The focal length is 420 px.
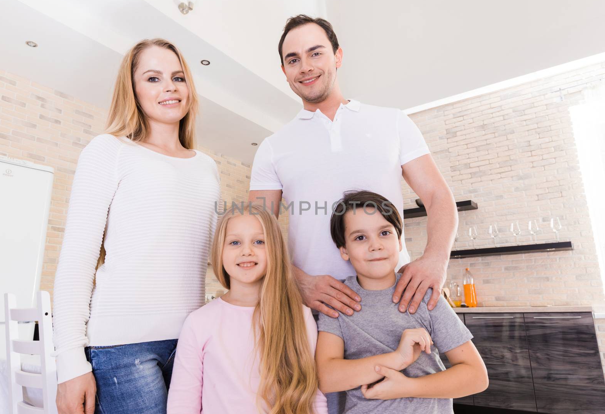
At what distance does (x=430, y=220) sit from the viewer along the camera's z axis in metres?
1.41

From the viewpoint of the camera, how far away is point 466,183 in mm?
4732

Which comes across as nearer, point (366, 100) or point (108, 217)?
point (108, 217)

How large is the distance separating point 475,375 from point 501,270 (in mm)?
3653

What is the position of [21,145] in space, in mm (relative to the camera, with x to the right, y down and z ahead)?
(-2276, -495, 3386)

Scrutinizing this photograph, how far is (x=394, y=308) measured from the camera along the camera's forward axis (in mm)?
1203

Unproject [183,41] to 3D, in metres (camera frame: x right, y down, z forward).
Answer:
(-0.93, -1.29, 3.26)

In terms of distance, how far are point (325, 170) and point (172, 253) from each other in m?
0.56

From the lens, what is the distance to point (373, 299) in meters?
1.24

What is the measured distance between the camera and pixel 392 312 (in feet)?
3.93

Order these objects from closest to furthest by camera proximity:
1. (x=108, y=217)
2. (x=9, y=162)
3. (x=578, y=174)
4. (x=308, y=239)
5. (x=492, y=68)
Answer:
(x=108, y=217)
(x=308, y=239)
(x=9, y=162)
(x=492, y=68)
(x=578, y=174)

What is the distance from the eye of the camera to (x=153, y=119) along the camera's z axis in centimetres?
136

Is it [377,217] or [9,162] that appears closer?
[377,217]

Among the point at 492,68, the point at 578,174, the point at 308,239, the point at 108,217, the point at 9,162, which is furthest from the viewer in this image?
the point at 578,174

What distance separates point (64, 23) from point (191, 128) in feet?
6.59

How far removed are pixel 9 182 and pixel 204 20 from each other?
6.05 ft

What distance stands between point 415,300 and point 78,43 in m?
3.02

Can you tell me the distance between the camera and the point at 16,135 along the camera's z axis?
336 centimetres

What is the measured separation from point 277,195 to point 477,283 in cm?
359

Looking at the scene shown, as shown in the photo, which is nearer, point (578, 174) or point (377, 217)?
point (377, 217)

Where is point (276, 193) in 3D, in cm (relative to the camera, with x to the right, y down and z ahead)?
(-10, -5, 157)

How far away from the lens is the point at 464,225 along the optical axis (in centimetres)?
464

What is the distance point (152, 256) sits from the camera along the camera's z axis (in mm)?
1156
